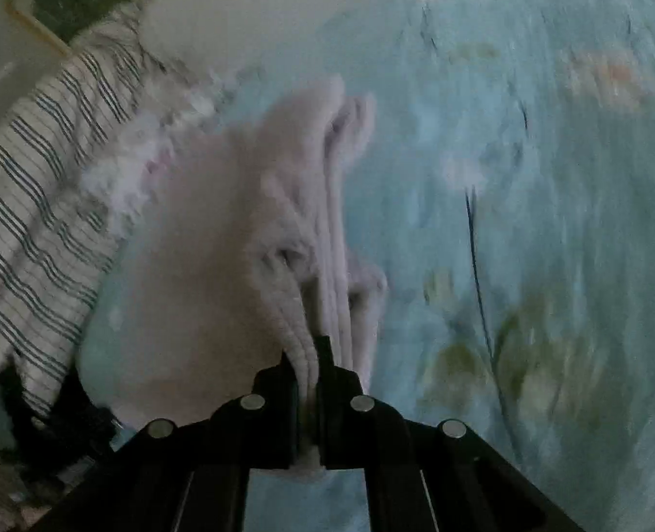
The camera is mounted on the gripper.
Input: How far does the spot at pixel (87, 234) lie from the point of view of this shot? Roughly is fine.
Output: 47 cm.
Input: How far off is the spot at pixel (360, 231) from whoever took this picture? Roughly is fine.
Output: 18 cm.
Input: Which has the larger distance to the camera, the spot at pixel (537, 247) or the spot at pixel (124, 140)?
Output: The spot at pixel (124, 140).
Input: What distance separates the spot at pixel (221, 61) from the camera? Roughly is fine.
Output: 52 cm.
